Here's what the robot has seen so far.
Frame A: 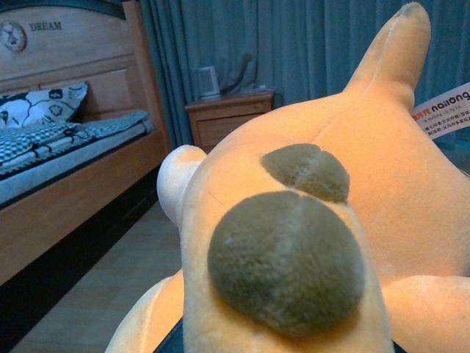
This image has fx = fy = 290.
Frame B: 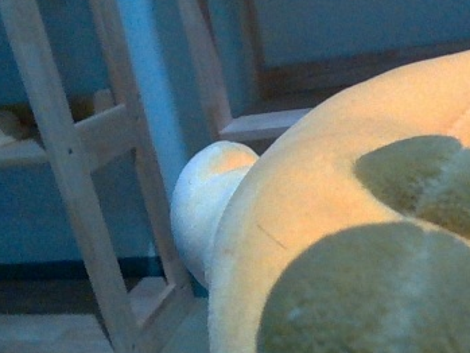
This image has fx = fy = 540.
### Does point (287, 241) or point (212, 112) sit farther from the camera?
point (212, 112)

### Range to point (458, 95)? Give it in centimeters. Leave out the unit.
12.2

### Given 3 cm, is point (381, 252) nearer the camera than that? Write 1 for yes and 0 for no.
0

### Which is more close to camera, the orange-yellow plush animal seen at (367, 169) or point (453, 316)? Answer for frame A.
point (453, 316)

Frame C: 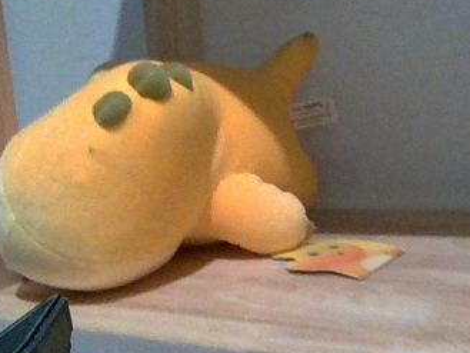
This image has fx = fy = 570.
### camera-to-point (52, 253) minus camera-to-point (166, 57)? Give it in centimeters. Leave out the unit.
-22.6

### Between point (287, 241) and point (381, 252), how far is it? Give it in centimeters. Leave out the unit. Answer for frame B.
1.6

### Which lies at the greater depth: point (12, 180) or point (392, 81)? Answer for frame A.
point (12, 180)

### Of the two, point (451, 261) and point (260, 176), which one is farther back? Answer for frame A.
point (451, 261)

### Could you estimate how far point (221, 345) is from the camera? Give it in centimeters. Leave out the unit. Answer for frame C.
22.8

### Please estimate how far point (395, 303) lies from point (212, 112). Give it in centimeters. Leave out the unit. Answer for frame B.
85.4

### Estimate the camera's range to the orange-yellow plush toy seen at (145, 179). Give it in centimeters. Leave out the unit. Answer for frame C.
28.6

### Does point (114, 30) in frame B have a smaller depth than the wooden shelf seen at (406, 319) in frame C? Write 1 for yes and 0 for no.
0

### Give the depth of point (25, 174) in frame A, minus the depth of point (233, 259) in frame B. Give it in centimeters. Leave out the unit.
82.8

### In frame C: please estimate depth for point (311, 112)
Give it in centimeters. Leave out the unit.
44.1

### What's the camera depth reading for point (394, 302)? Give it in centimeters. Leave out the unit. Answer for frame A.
9.4

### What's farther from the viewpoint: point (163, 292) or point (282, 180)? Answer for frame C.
point (282, 180)

